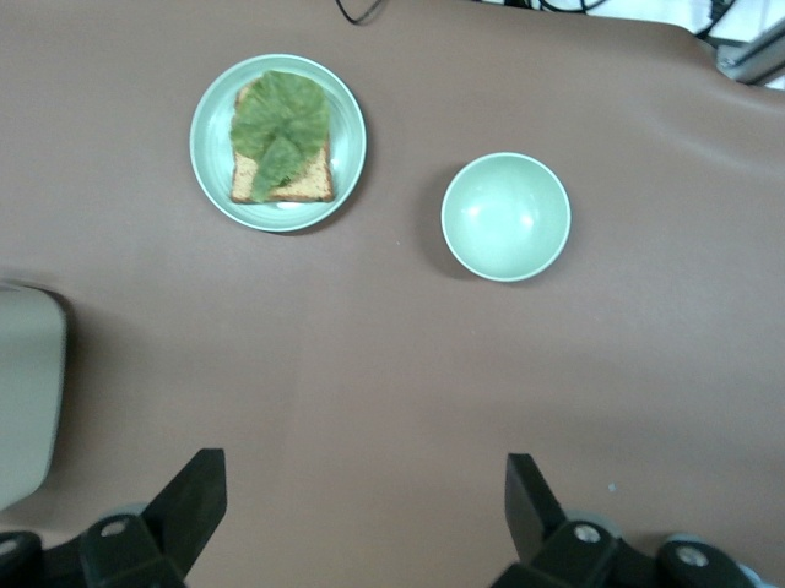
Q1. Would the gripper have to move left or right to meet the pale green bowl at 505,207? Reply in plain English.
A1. Compared with the jaws, the pale green bowl at 505,207 is off to the right.

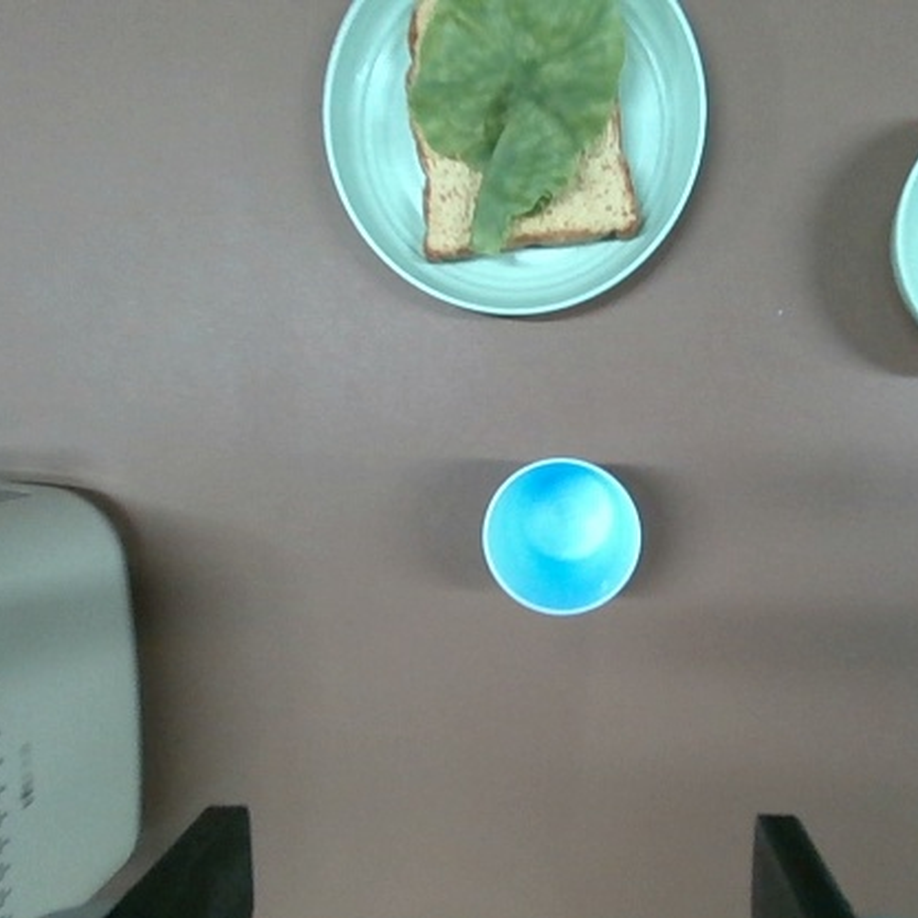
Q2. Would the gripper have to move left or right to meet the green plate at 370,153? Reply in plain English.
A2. Compared with the jaws, the green plate is off to the left.

